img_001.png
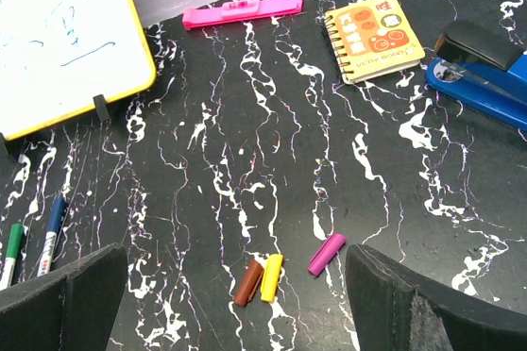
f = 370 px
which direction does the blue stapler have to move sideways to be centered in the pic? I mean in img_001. left
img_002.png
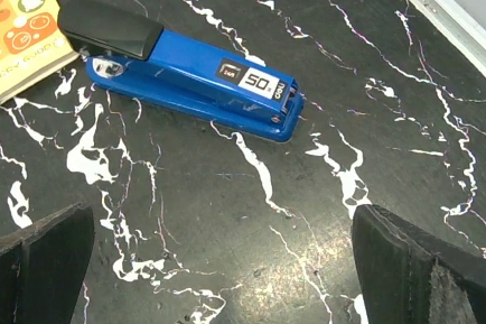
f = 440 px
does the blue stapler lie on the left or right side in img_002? left
